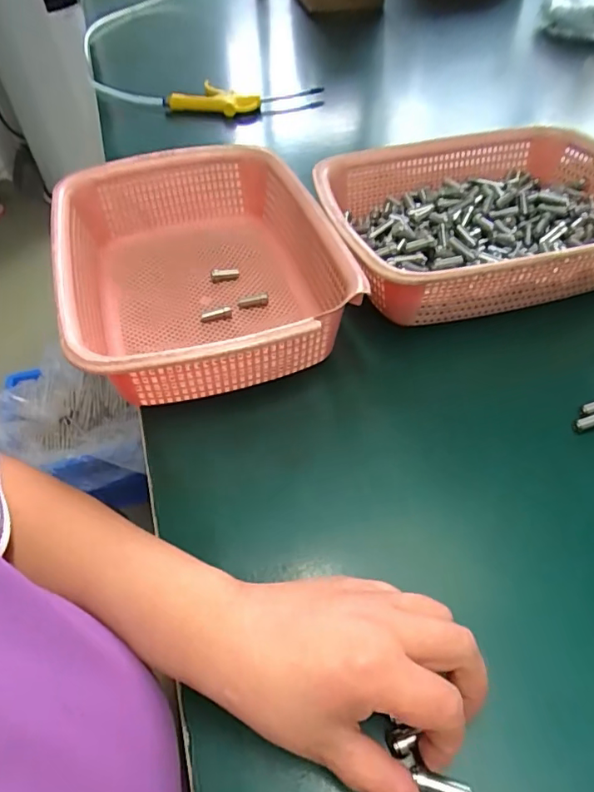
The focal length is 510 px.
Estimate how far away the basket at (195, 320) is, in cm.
45.0
